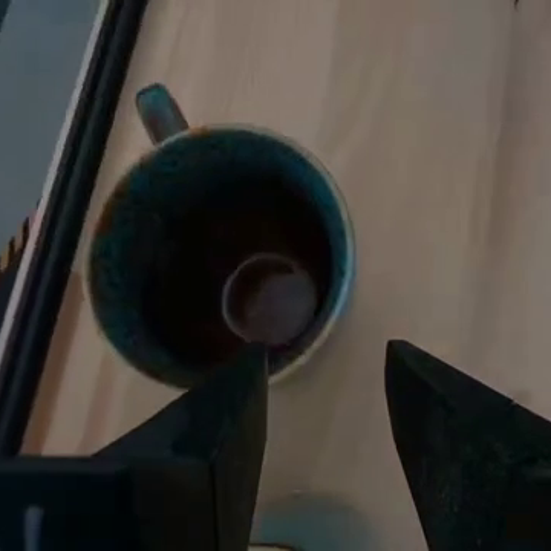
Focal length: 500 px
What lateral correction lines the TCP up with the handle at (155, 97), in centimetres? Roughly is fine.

7 centimetres to the left.

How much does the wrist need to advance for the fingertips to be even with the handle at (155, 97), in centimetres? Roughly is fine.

12 centimetres.

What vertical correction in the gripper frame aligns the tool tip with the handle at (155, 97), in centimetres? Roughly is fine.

6 centimetres up.

